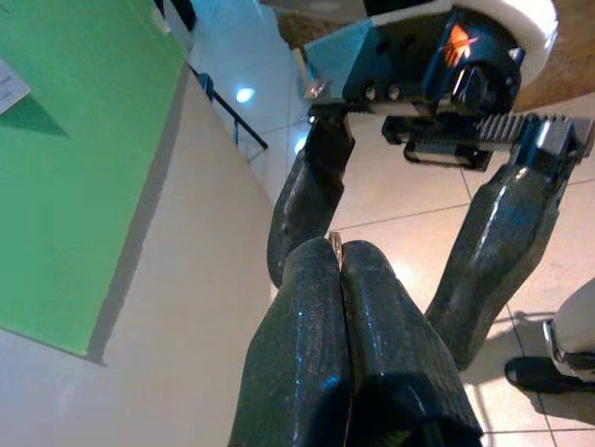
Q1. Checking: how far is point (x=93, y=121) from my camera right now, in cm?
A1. Around 49.2 cm.

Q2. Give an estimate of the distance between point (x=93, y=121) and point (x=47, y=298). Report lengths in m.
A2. 0.228 m

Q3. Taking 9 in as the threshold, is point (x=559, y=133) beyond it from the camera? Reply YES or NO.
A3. NO

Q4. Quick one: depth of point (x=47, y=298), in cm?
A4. Depth: 39.3 cm.

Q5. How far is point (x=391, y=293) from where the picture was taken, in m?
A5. The camera is 0.070 m from point (x=391, y=293).

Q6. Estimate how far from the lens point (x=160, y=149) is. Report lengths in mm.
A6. 644 mm, roughly.

